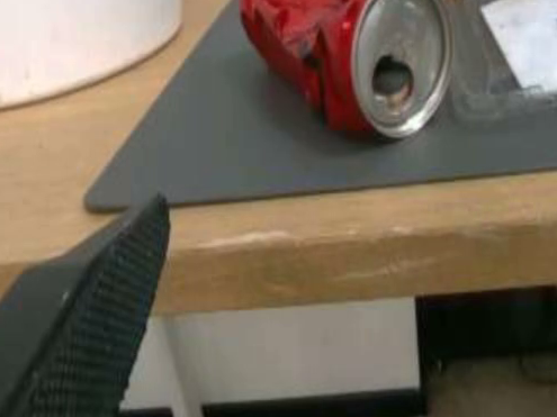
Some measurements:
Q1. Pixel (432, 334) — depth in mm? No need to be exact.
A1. 1177 mm

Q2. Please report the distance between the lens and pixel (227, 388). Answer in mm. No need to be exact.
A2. 1168 mm

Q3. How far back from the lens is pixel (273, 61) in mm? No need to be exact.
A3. 299 mm

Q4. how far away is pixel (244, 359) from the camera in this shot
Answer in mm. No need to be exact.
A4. 1136 mm

